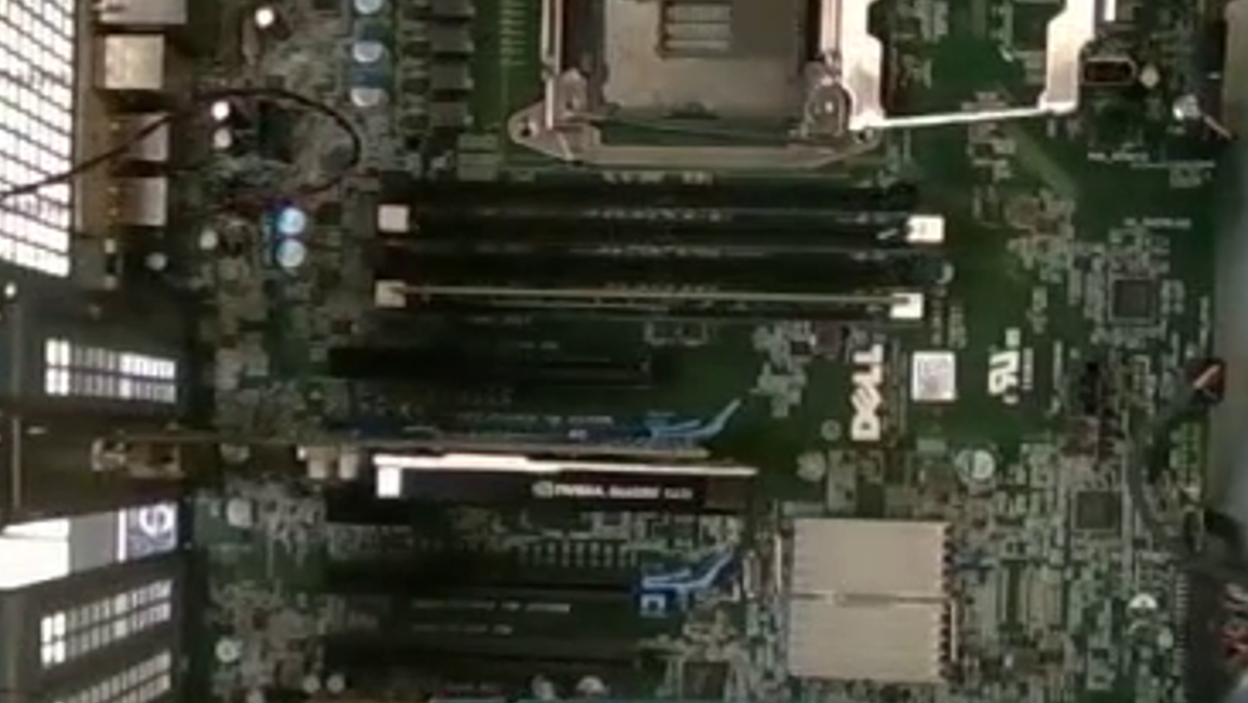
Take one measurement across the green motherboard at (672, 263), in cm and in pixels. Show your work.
Actual size ≈ 29.4 cm
Opposite edges: (166, 275), (1212, 251)
Size in the image = sqrt((1212 - 166)^2 + (275 - 251)^2) = 1046 px
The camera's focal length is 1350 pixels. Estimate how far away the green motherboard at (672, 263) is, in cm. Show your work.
Distance = focal length * actual size / size in the image = 1350 * 29.4 / 1046 = 37.9 cm
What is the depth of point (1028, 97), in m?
0.371
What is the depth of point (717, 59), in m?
0.375
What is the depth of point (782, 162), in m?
0.375
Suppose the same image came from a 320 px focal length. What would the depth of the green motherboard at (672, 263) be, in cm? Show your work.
Distance = focal length * actual size / size in the image = 320 * 29.4 / 1046 = 9.0 cm
